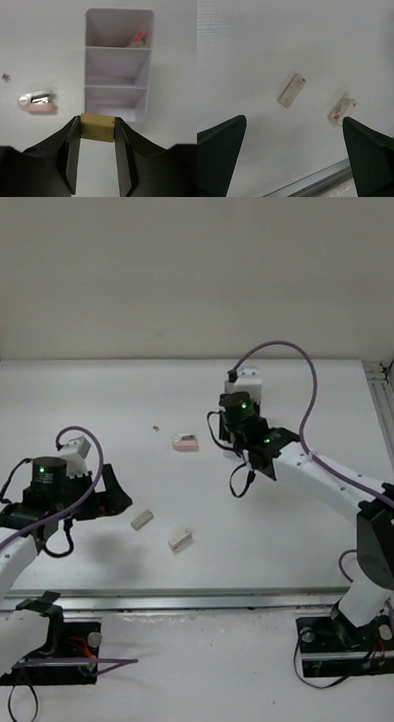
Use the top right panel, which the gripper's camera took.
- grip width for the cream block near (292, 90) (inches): 0.9
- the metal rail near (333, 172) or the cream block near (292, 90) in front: cream block
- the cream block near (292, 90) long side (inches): 2.2
